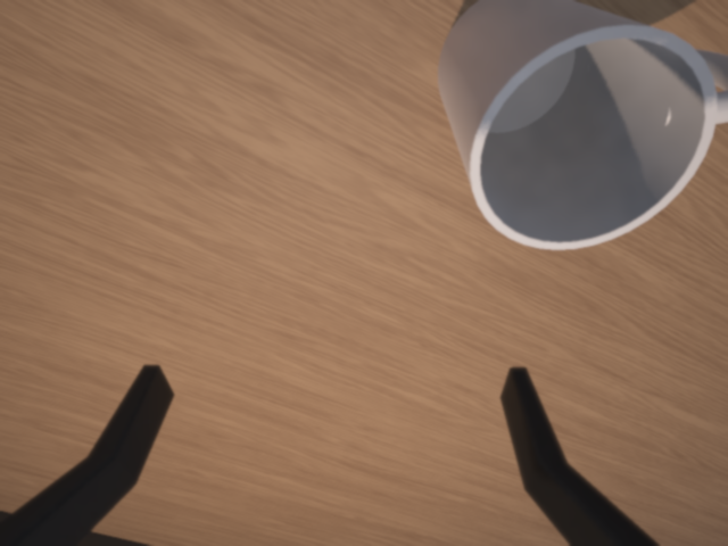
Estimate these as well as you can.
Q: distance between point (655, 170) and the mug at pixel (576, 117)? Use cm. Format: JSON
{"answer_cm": 6.8}
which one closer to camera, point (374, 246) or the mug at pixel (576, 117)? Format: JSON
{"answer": "mug at pixel (576, 117)"}
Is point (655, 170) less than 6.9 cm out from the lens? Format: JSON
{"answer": false}
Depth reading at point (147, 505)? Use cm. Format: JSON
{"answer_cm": 55.0}
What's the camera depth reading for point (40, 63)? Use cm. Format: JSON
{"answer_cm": 22.5}
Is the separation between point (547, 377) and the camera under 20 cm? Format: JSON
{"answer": false}
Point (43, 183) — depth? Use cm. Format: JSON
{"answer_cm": 26.9}
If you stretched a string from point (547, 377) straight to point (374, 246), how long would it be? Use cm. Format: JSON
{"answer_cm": 19.6}
